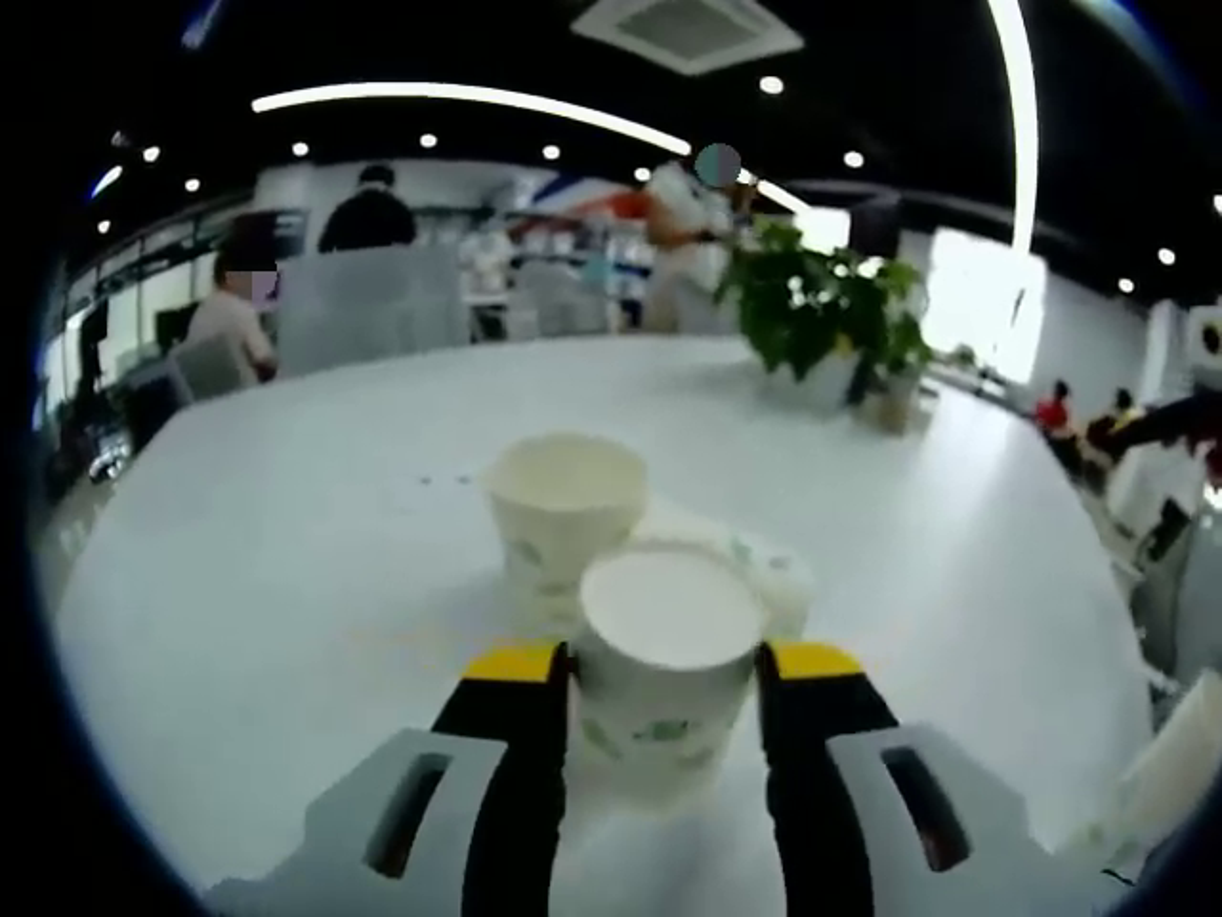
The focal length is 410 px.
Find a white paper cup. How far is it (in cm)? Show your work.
Location: (566, 491)
Endpoints: (504, 548), (640, 515)
Span in pixels = √((640 − 504)² + (548 − 515)²) = 140 px
Actual span ≈ 6.0 cm
Depth = focal length × actual span / span in pixels = 410 × 6.0 / 140 = 17.6 cm
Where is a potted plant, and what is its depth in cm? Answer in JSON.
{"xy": [816, 310], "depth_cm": 52.9}
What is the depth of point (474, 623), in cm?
18.6
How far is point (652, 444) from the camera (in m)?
0.425
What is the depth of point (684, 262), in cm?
128.1
